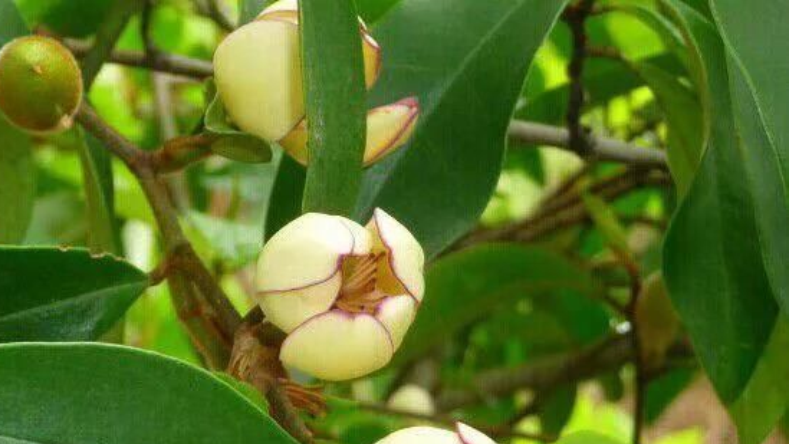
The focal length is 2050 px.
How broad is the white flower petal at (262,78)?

Roughly 13 mm.

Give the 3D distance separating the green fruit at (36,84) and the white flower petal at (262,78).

Close to 36 mm.

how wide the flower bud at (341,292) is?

roughly 25 mm

